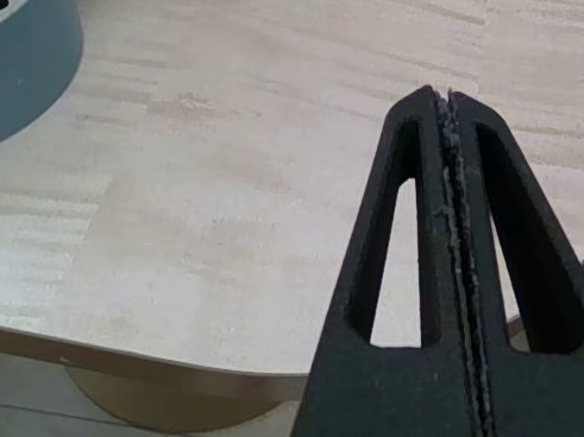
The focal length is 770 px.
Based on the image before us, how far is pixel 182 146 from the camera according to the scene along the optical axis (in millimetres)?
291

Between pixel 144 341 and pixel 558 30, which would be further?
pixel 558 30

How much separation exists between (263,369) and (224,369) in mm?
12

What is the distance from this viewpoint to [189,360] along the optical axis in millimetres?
240

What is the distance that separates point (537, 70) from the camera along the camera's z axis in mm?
315

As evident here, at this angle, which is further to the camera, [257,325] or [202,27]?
[202,27]

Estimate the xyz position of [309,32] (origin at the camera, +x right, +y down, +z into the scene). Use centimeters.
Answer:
(0.8, -8.1, 32.8)

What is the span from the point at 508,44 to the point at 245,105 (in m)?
0.120

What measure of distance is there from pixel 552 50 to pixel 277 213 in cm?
14.7

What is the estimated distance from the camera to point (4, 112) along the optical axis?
285 millimetres

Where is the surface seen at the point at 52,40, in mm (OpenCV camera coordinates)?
(-89, -67, 291)

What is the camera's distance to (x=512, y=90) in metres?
0.309

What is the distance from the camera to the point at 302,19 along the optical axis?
333 millimetres

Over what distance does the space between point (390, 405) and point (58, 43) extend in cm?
25.4

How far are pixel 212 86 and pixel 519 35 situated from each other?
13.8cm

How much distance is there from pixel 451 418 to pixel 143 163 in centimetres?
22.6

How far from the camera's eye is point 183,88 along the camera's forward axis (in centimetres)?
30.9

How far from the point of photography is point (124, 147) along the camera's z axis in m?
0.291

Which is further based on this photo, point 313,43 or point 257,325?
point 313,43

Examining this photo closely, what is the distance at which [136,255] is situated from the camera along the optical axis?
10.35 inches

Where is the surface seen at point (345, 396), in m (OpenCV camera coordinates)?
(0.006, 0.018, 0.078)
